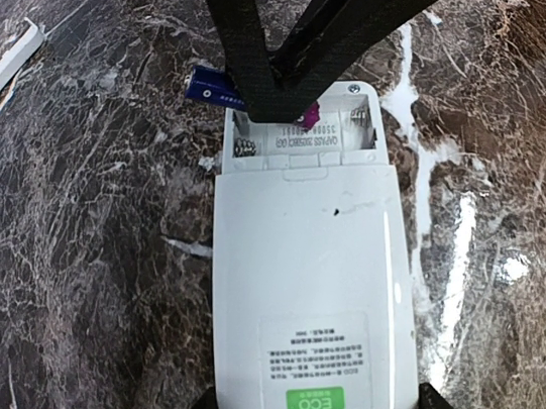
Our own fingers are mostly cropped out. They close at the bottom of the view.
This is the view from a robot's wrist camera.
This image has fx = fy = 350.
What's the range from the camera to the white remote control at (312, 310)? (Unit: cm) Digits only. 8.8
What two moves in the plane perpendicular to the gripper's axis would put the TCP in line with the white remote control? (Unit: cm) 0.3 left, 3.0 up
